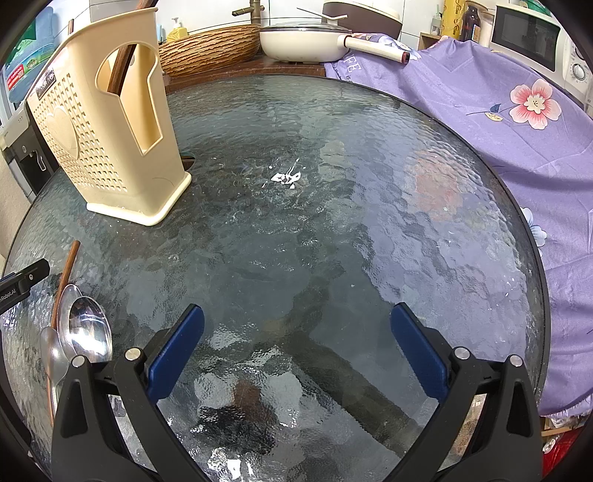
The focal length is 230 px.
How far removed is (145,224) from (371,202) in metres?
0.182

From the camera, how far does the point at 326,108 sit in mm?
291

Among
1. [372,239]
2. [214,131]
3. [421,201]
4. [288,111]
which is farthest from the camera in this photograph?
[288,111]

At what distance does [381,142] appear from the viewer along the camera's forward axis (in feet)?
0.751

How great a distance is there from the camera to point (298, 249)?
14.4 cm

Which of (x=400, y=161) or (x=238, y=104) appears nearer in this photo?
(x=400, y=161)

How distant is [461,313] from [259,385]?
12.7cm

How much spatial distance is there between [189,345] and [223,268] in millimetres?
58

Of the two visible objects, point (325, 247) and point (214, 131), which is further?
point (214, 131)

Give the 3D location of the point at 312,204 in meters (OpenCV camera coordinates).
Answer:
(0.012, -0.026, 0.168)

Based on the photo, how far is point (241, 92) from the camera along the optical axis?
0.357 metres

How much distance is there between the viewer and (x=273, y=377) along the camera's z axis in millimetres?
98

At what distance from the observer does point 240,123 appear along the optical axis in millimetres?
262

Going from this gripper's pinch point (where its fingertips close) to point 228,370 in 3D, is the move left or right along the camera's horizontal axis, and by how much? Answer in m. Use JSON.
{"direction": "left", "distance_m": 0.035}

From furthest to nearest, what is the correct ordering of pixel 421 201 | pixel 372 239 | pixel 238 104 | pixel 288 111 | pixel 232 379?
pixel 238 104 → pixel 288 111 → pixel 421 201 → pixel 372 239 → pixel 232 379

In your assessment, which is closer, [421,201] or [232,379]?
[232,379]

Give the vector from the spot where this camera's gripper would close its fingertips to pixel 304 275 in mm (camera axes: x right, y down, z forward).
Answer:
(4, -15, 3)

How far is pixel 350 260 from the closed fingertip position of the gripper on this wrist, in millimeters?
41

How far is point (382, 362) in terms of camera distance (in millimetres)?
100

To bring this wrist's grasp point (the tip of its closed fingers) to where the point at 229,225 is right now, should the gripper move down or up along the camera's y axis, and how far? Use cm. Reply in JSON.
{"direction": "up", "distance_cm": 4.6}

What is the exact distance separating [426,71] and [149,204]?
0.673m

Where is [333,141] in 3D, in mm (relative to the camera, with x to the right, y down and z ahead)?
(40, -106, 228)

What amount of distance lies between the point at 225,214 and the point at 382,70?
0.594 m

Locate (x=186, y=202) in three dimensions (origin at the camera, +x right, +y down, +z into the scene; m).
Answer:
(-0.091, -0.030, 0.172)

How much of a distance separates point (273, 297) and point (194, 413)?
8.0 cm

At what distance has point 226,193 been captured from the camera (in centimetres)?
17.7

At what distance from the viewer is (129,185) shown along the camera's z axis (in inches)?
5.02
